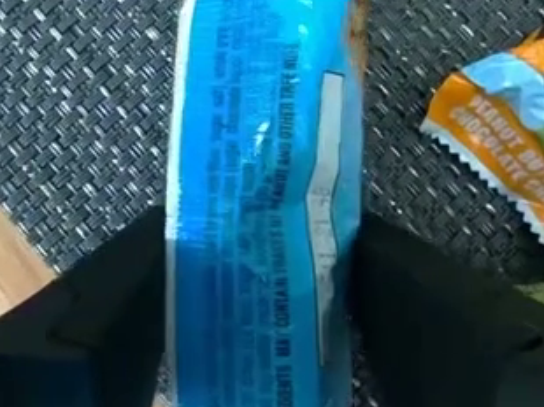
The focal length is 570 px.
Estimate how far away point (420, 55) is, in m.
0.119
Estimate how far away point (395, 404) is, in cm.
8.3
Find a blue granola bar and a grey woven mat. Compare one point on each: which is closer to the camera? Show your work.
Blue granola bar: pixel (264, 120), depth ~ 8.7 cm
Grey woven mat: pixel (4, 13), depth ~ 12.1 cm
Comparison: 8.7 < 12.1
Answer: blue granola bar
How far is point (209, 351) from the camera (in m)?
0.084
